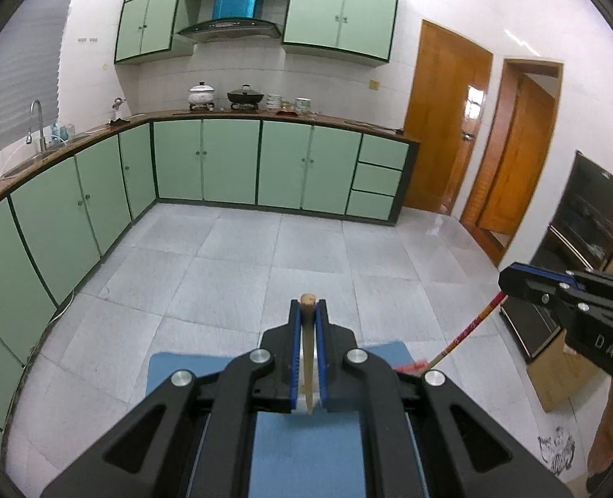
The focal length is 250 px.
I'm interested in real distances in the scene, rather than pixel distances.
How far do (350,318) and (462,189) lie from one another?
2.223 meters

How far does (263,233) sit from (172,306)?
0.869 meters

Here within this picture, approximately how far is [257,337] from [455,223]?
98.03 inches

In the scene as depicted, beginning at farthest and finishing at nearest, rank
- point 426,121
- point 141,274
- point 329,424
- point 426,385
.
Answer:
1. point 426,121
2. point 141,274
3. point 329,424
4. point 426,385

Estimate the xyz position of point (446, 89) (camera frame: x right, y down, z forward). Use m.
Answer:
(1.386, -1.577, 1.833)

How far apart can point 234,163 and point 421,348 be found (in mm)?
1791

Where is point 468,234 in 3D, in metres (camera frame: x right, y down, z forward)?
(1.765, -0.151, 2.331)

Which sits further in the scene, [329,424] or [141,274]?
[141,274]

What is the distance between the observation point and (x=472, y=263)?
186.2 centimetres

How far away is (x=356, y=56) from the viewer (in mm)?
1463

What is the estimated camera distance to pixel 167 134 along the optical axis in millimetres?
1653

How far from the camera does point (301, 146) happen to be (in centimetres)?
175.1

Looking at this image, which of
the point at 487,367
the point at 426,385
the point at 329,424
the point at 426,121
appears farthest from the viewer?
the point at 426,121

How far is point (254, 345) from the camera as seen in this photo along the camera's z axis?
1.065 metres

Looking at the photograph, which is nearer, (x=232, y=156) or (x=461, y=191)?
(x=232, y=156)

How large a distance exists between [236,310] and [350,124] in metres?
1.530

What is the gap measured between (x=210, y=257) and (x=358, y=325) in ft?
3.206

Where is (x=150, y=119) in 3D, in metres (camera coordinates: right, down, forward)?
(-1.263, -1.044, 1.554)

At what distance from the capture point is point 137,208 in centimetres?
165.8

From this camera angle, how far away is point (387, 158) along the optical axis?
178.1 cm

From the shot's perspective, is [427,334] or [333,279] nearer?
[427,334]

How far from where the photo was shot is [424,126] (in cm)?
208.9

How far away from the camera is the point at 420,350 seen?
3.698 feet
